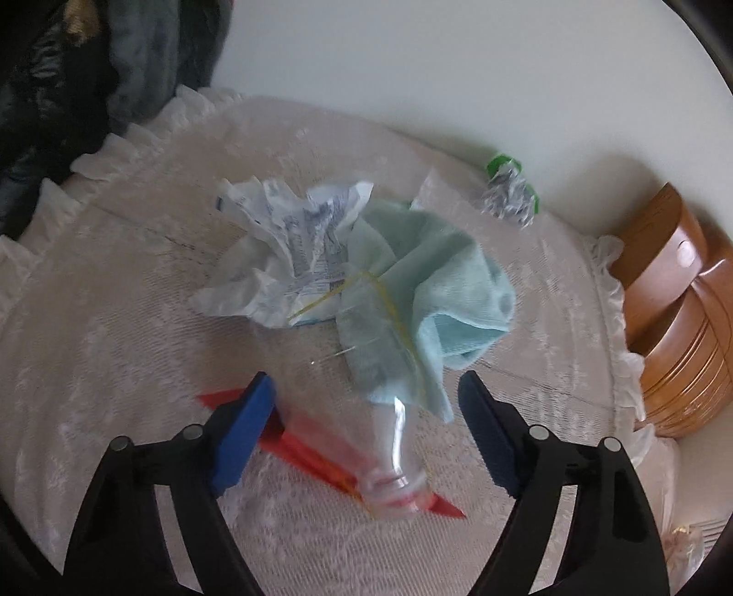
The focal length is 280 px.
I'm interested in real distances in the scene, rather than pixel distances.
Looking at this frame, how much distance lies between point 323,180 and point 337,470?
230mm

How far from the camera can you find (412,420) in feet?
0.502

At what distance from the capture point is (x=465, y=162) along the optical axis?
1.125 feet

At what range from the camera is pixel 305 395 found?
0.146m

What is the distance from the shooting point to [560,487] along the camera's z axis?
0.045 meters

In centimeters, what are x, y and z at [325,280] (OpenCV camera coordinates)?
(-2.2, -1.2, 15.8)

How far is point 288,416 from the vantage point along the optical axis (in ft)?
0.399

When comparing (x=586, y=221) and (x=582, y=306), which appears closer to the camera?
(x=582, y=306)

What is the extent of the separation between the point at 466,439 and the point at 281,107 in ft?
1.413

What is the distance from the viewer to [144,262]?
157mm

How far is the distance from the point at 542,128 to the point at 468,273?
0.311 metres

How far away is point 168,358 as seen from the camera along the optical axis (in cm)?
13.4

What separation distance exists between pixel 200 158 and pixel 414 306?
0.851ft

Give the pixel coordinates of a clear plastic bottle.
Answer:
[367, 394]

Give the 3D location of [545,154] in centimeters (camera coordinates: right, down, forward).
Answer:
(25.2, -20.7, 29.6)

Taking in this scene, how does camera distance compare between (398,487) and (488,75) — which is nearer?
(398,487)

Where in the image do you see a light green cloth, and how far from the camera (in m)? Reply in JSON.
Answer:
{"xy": [440, 284], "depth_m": 0.133}

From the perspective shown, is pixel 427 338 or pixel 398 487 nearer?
pixel 398 487

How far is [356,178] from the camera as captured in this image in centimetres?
25.4

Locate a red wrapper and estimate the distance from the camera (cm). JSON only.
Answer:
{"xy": [293, 451], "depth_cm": 11.1}
